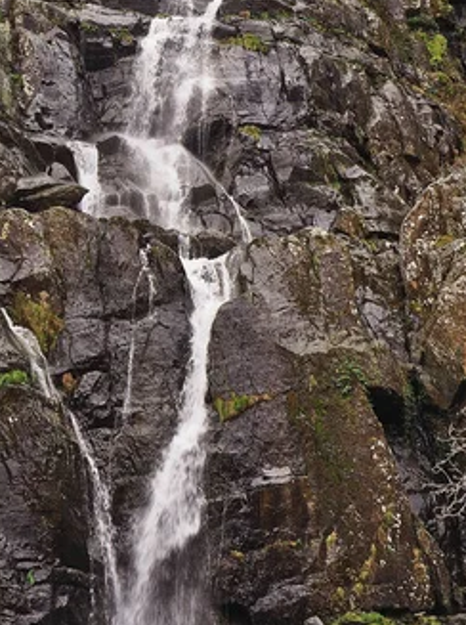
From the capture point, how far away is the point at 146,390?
65.6 feet

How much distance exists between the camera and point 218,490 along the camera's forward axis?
60.6 ft

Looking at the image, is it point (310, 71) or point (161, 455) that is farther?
point (310, 71)

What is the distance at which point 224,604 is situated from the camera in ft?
57.3

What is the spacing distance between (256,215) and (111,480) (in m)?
9.23

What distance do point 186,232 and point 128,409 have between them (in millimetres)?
5701

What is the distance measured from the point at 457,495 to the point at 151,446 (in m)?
6.35

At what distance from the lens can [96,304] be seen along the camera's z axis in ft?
67.6

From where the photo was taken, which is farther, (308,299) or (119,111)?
(119,111)

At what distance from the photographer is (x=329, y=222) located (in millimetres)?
24291

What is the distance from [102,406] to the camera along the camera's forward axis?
19661 mm

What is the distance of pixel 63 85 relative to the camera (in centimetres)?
2827

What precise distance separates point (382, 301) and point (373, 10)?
1614cm

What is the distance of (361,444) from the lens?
18.5 metres

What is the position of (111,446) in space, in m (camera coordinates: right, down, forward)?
(-2.54, 2.78, 19.33)

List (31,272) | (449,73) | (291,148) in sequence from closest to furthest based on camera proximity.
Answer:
(31,272) → (291,148) → (449,73)

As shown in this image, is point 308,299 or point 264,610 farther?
point 308,299

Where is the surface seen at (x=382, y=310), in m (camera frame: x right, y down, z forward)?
(3.54, -0.06, 21.26)

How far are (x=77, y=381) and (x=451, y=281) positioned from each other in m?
8.53

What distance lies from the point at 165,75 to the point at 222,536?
640 inches

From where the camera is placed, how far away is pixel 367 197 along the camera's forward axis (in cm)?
2525

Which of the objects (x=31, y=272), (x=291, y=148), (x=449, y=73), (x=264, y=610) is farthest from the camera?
(x=449, y=73)

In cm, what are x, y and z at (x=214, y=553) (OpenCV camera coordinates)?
(-34, 461, 1792)
